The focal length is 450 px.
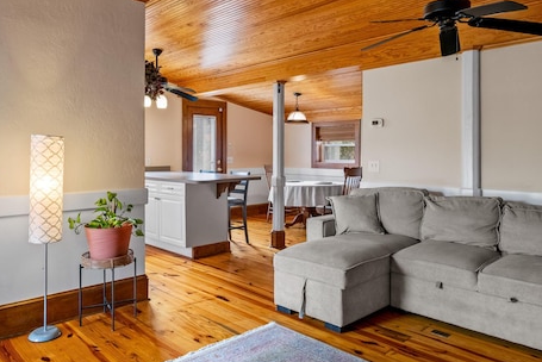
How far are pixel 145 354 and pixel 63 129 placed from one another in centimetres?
166

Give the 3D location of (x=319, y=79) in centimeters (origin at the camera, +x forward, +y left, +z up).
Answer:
(635, -69, 146)

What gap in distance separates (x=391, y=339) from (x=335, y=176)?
5.42 metres

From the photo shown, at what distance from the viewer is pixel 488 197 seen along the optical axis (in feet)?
12.9

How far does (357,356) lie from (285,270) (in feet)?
2.85

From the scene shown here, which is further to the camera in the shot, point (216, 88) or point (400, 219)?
point (216, 88)

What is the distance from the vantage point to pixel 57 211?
288 cm

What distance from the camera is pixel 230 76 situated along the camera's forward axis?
6188 mm

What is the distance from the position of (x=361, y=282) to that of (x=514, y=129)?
2.01 meters

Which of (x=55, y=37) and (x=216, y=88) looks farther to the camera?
(x=216, y=88)

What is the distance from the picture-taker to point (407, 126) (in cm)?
465

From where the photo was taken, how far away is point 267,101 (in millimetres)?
8112

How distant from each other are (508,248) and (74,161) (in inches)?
129

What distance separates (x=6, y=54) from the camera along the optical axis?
291cm

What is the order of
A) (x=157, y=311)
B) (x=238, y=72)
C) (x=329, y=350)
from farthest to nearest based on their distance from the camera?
1. (x=238, y=72)
2. (x=157, y=311)
3. (x=329, y=350)

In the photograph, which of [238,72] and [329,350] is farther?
[238,72]

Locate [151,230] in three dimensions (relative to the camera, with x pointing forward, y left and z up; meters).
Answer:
(5.66, 1.51, -0.62)

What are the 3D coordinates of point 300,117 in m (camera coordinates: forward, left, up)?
(7.24, -0.48, 1.04)

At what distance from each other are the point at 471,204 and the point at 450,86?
1210mm

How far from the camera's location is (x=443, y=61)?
14.2 ft

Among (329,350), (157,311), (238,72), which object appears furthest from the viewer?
(238,72)

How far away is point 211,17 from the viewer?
4.33 meters

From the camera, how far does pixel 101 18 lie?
10.9 feet
